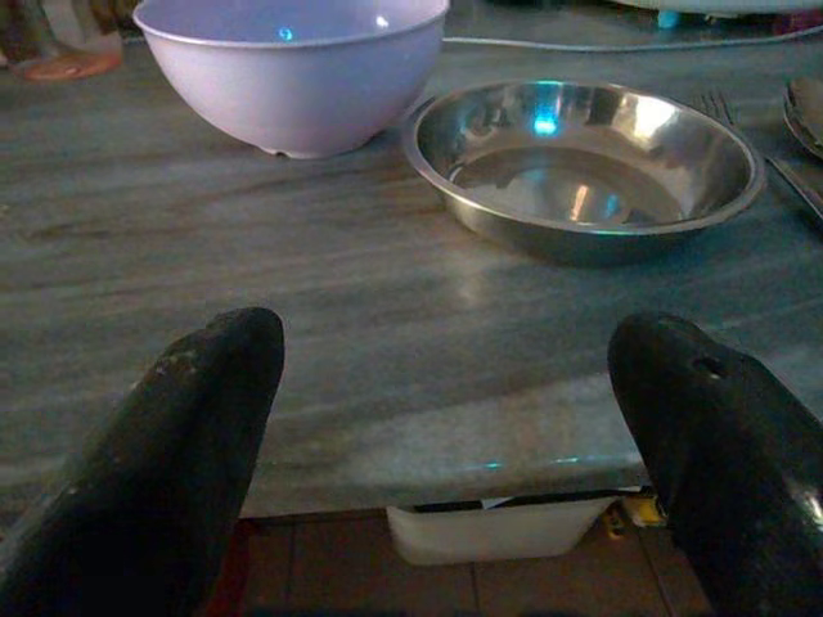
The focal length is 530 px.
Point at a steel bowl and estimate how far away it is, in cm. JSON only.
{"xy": [589, 174], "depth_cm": 23.4}
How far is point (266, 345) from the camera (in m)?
0.09
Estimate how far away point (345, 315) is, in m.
0.17
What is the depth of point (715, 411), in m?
0.07
